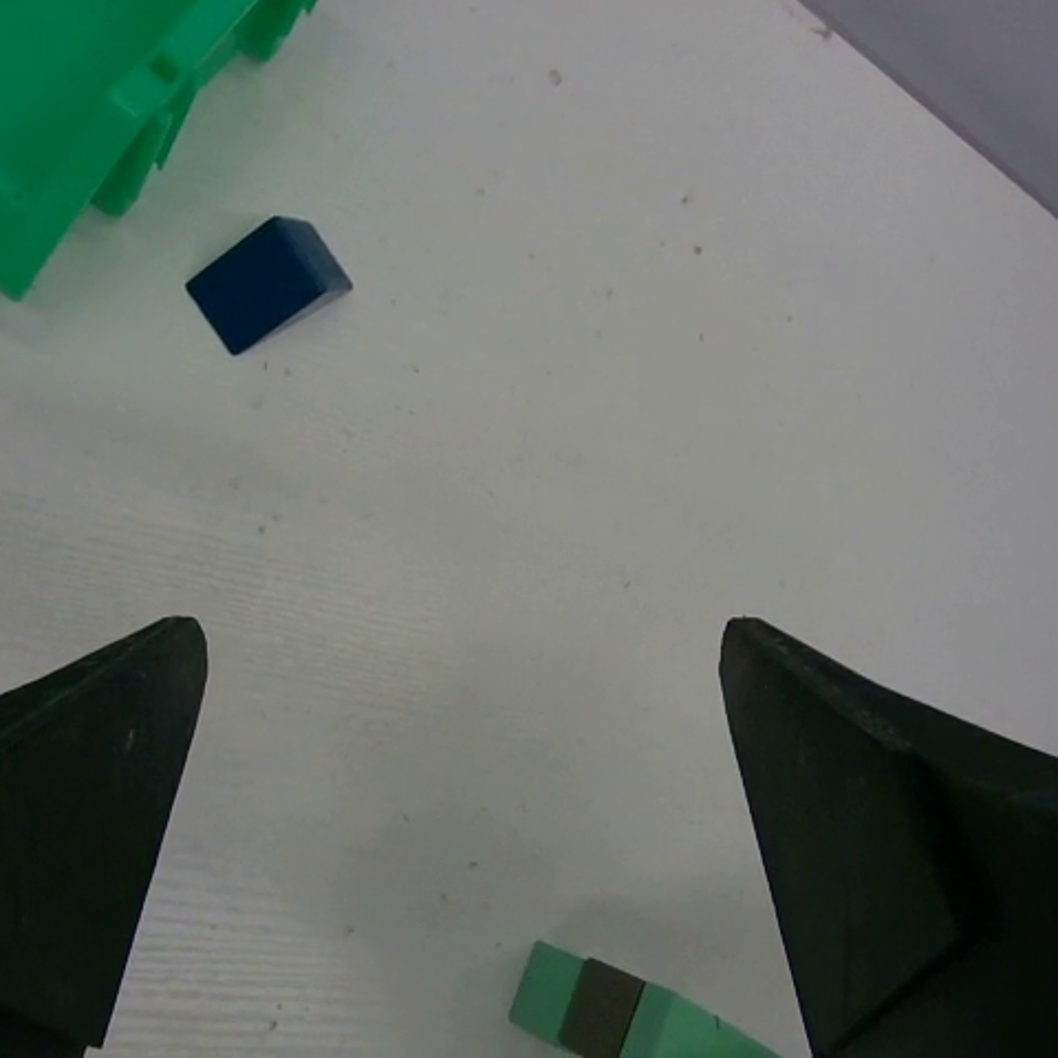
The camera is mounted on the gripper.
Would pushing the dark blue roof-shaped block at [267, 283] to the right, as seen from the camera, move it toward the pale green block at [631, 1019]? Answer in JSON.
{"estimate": "yes"}
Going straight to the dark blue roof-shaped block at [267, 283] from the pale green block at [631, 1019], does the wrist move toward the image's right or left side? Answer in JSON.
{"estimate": "left"}
